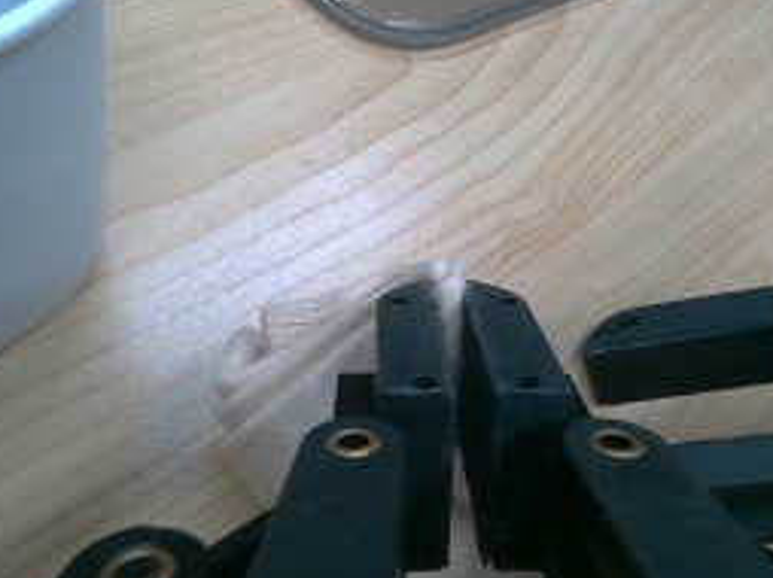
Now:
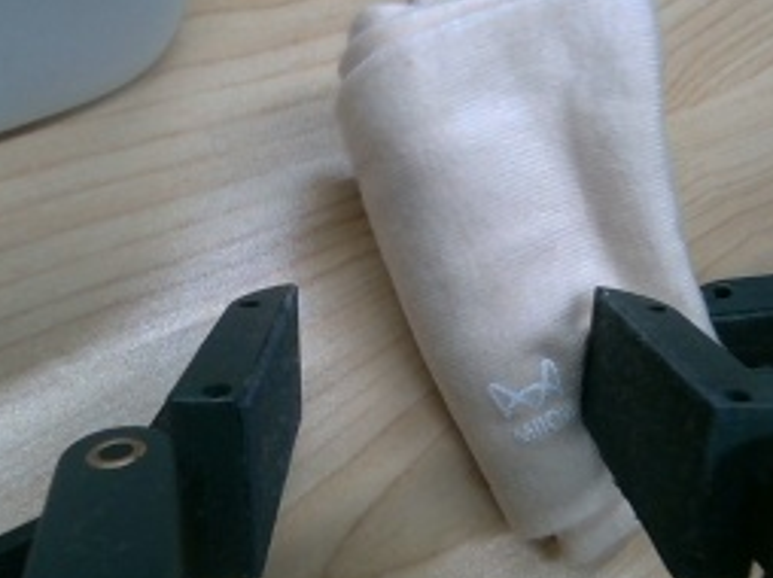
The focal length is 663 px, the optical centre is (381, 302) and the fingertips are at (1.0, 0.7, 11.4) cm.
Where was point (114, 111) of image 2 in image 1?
[49, 333]
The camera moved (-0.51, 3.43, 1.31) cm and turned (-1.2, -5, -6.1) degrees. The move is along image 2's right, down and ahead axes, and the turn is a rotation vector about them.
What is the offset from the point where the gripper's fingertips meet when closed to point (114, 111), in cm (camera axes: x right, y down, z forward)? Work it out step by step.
Same point in image 1: (49, 333)
Lens distortion: small
Without the rotation = (49, 333) rotated by (1.2, 5, 6.1) degrees = (118, 287)
Shift in y = 287 − 111 = 176 px
Pixels from centre = 287 − 302 = -15 px
Depth = (focal length × move down − pixels from centre × move ahead) ÷ shift = (663 × 3.43 − (-15) × 1.31) ÷ 176 = (2274.09 − (-19.65)) ÷ 176 = 2293.74 ÷ 176 = 13.0 cm
Right of the camera = (x − centre x) × depth ÷ focal length = (114 − 381) × 13.0 ÷ 663 = -5.2 cm
Down from the camera = (y − centre y) × depth ÷ focal length = (111 − 302) × 13.0 ÷ 663 = -3.7 cm
Offset = (right, down, depth) − fingertips = (-5.2, -3.7, 13.0) − (1.0, 0.7, 11.4) = (-6.2, -4.4, 1.6) cm
Between the fingers? no
